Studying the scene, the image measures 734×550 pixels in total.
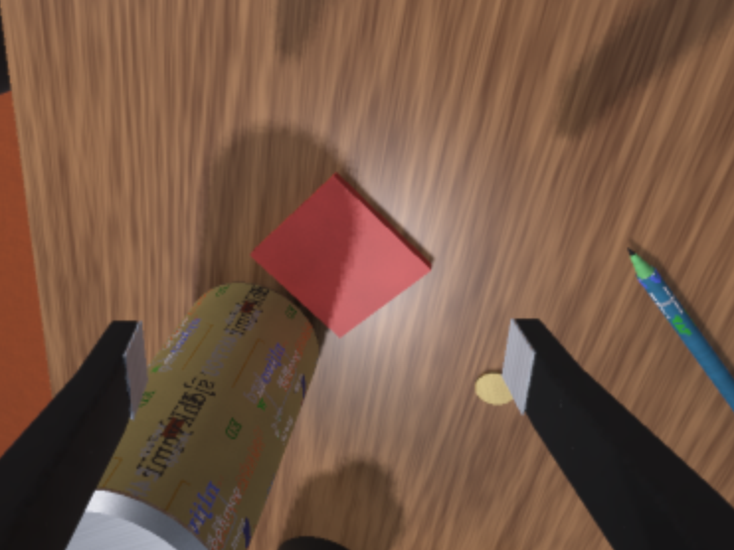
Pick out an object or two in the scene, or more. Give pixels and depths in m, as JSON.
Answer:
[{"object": "can", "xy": [194, 463], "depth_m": 0.188}, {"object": "tile", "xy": [341, 256], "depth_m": 0.250}, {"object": "coin", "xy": [491, 388], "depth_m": 0.277}, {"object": "pen", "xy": [701, 349], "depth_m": 0.242}]

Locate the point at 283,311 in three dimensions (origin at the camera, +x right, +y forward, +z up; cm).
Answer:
(-3.8, 26.0, -1.5)

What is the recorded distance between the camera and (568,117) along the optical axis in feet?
0.689

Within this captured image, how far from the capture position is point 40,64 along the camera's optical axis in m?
0.232

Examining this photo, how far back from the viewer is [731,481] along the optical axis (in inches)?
11.13

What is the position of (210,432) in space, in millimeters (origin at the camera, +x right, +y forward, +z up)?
(-53, 199, -52)

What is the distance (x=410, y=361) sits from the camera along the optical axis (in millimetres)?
280

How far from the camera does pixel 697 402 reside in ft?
0.866

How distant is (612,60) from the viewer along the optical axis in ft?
0.649

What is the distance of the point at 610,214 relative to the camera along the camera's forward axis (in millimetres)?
227

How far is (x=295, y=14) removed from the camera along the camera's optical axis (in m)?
0.205
